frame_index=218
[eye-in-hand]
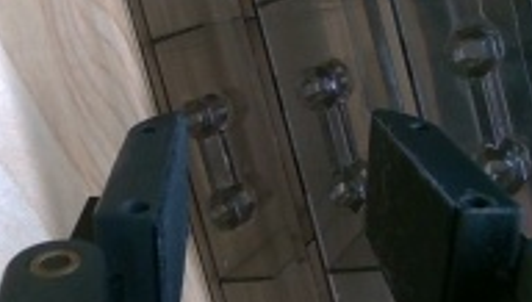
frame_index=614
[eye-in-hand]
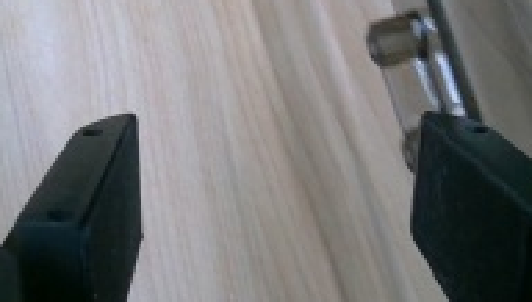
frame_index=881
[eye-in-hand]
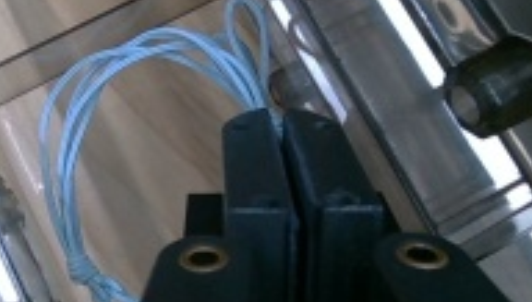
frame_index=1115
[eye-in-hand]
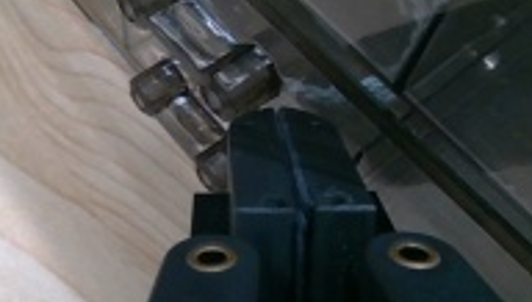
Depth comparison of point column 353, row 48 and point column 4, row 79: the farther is point column 4, row 79.
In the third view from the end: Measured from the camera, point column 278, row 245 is 6.8 inches away.
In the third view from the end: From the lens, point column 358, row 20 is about 7.1 inches away.
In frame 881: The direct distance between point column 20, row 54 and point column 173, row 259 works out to 4.4 inches.
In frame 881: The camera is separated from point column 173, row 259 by 2.7 inches.
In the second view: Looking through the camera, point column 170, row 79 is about 7.0 inches away.
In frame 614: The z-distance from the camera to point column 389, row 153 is 6.9 inches.
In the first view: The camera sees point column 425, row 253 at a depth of 3.2 inches.
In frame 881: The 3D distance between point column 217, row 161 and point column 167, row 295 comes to 3.8 inches.
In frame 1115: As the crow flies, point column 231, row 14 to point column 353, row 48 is 0.7 inches.
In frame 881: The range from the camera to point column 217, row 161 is 6.3 inches.
